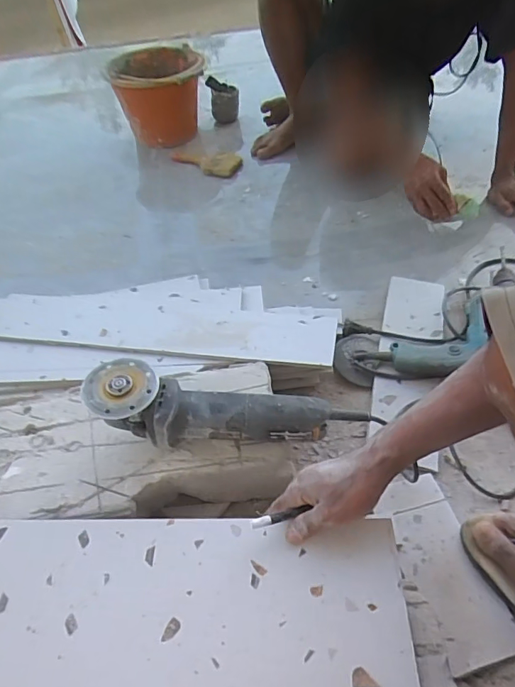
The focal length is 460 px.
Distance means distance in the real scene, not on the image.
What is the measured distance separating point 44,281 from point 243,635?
83.5 cm

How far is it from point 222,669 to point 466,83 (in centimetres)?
131.8

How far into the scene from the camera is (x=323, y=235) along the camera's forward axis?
3.355 feet

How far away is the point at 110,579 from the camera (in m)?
0.47

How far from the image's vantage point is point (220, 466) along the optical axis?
0.56 meters

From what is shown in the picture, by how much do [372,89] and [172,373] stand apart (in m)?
1.02

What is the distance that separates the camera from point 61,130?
142.4cm

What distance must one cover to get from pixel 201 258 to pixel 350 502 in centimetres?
67.2

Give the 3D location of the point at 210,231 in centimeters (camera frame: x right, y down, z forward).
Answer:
(-10.8, -25.5, 105.8)

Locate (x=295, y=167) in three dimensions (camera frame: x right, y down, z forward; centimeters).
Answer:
(10.7, -49.6, 130.0)

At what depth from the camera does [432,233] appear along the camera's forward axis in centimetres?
100.8

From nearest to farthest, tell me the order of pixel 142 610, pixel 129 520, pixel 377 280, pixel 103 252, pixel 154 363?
pixel 142 610 < pixel 129 520 < pixel 154 363 < pixel 377 280 < pixel 103 252

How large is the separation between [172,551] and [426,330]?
1.806ft

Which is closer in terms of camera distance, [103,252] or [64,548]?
[64,548]

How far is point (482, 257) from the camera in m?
0.93

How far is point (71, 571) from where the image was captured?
1.557 feet

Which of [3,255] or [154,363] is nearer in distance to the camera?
[154,363]

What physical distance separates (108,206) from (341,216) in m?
0.56

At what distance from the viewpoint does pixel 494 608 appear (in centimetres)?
51.9

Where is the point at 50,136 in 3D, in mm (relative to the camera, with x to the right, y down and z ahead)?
(-637, -635, 1421)

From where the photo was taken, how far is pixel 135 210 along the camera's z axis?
1.15 metres

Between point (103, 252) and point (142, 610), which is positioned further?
point (103, 252)

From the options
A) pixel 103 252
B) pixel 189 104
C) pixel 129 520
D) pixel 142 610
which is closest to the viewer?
pixel 142 610
